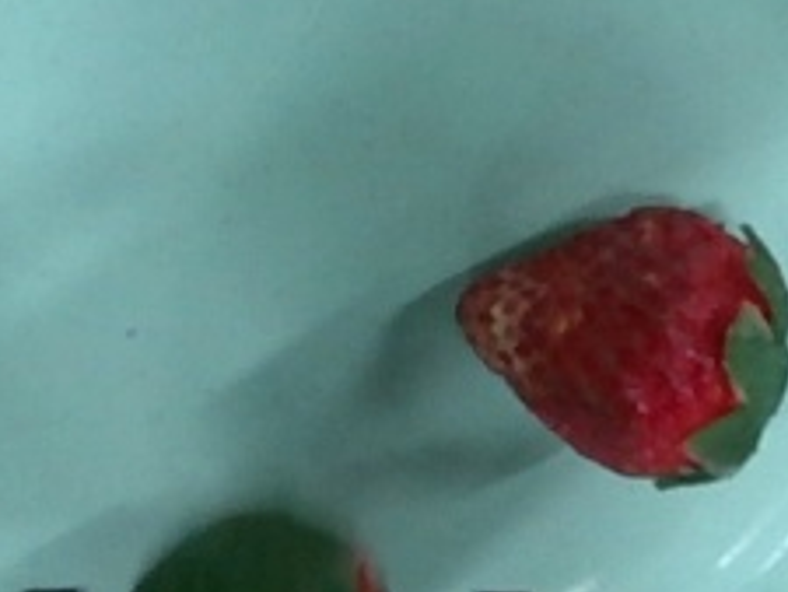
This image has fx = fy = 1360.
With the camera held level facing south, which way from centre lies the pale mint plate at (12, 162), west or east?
east
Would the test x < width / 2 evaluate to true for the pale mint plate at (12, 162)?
yes
